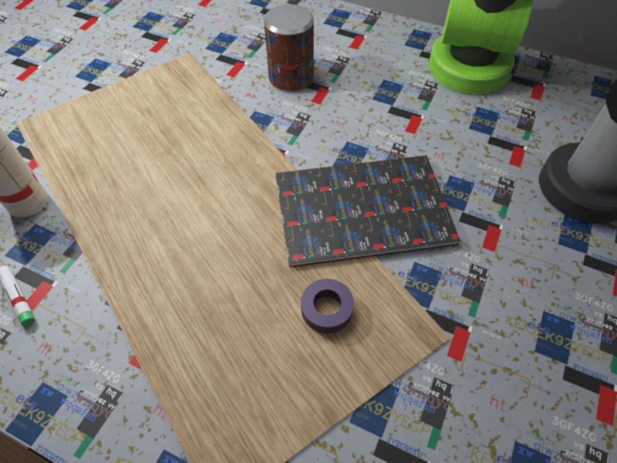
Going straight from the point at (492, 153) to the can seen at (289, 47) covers 334 mm.
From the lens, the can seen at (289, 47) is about 713 mm away.
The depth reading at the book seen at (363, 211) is 633 mm.
